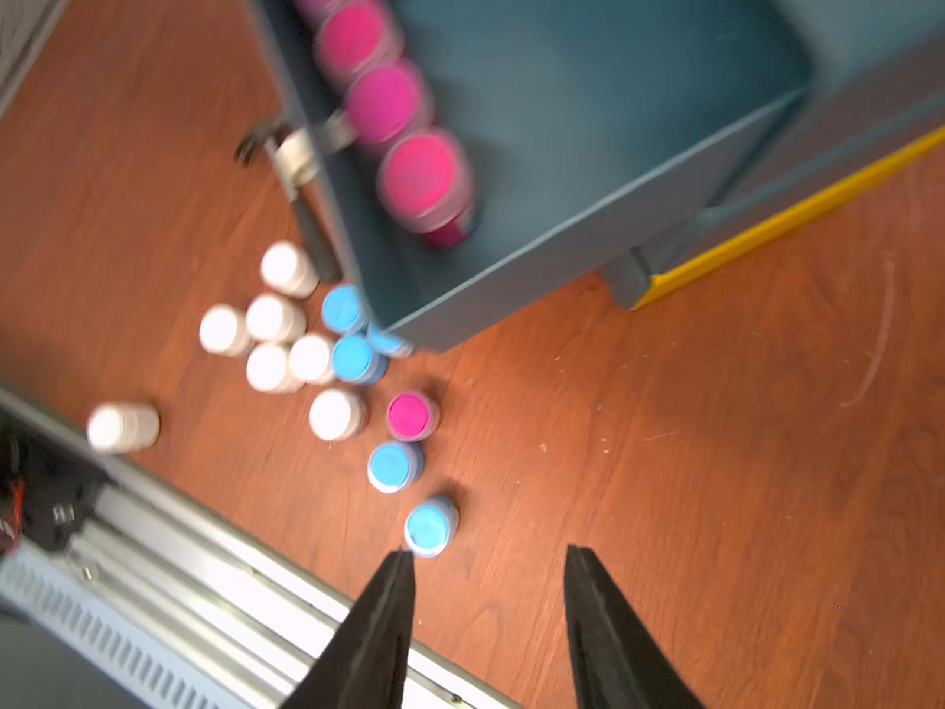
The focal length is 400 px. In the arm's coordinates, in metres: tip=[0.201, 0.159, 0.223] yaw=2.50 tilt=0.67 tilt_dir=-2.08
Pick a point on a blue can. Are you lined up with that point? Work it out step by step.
Blue can: at (429, 527)
Spot straight below the gripper: (526, 480)
Error right in the picture: about -0.065 m
Error up in the picture: about -0.028 m
Picture right, in the arm's axes = (cos(yaw), sin(yaw)) = (cos(2.50), sin(2.50)) = (-0.801, 0.598)
Picture up, in the arm's axes = (-sin(yaw), cos(yaw)) = (-0.598, -0.801)
Move = error right * picture right + error up * picture up = -0.065 * (-0.801, 0.598) + (-0.028) * (-0.598, -0.801) = (0.069, -0.016) m
Target = tip + move = (0.201, 0.159) + (0.069, -0.016) = (0.270, 0.143) m
Length of the move = sqrt(0.069^2 + (-0.016)^2) = 0.071 m
Lined up (within 0.02 m)? 0.071 >= 0.02, so no
